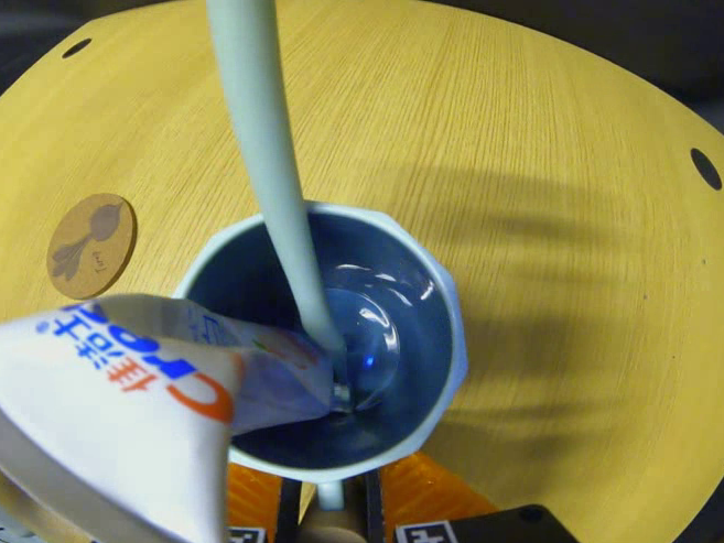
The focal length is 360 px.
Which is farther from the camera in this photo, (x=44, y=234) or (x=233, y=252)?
(x=44, y=234)

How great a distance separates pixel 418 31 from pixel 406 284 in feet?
1.019

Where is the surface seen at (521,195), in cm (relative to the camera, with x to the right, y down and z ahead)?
(10.1, -5.4, 20.5)

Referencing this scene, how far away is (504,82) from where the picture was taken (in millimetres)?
241

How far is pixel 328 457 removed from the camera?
8.0 centimetres

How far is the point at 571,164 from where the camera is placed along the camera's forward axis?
215mm

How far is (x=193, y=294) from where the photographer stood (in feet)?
0.275

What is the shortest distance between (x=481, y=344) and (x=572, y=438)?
9.1 cm

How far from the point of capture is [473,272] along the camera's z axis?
0.621 feet

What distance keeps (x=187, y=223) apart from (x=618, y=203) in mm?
295

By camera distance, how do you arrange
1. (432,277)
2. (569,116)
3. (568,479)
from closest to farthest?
(432,277) → (568,479) → (569,116)

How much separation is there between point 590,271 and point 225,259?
0.671 ft

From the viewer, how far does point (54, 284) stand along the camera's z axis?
0.596ft

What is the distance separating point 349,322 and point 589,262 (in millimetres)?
162

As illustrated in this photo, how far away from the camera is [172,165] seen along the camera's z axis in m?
0.212

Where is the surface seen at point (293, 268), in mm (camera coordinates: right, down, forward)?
(-17, -1, 86)

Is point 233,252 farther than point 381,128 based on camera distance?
No

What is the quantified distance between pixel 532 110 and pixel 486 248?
0.149 metres

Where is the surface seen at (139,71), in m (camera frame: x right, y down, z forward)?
(-0.214, -0.233, 0.250)

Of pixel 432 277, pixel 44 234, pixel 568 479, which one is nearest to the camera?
pixel 432 277

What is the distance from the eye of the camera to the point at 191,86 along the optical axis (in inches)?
9.36

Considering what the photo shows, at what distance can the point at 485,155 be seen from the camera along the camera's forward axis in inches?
8.44

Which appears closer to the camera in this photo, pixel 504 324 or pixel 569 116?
pixel 504 324
